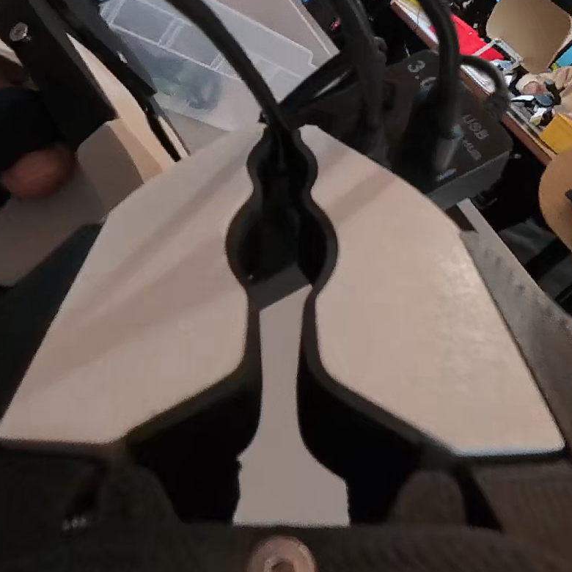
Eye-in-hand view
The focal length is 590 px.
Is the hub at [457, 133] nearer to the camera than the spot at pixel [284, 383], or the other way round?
the hub at [457, 133]

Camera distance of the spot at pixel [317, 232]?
101 millimeters

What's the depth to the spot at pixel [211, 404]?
74 millimeters

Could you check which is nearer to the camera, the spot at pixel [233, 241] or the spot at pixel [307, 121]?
the spot at pixel [233, 241]

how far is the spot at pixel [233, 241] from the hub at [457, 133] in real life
77 millimeters

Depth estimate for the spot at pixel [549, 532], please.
64 millimeters

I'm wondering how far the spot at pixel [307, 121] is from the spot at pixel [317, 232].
71 millimeters

